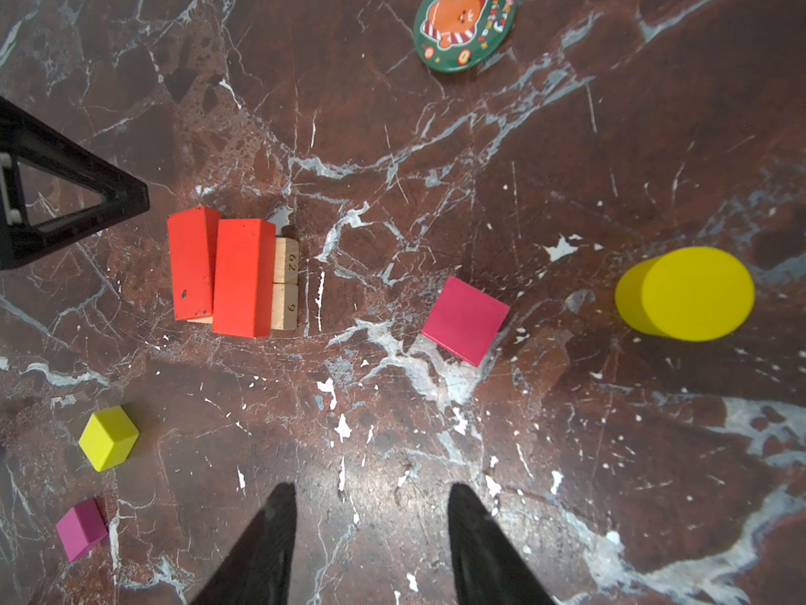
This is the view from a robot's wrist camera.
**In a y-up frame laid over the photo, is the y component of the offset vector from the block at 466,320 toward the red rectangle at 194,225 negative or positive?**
positive

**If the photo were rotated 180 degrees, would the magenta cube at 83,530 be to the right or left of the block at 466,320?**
right

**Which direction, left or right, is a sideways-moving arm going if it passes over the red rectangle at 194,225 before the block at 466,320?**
right

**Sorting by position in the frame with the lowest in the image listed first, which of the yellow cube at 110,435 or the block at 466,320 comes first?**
the yellow cube

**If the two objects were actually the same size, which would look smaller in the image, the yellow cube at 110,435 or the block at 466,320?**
the yellow cube

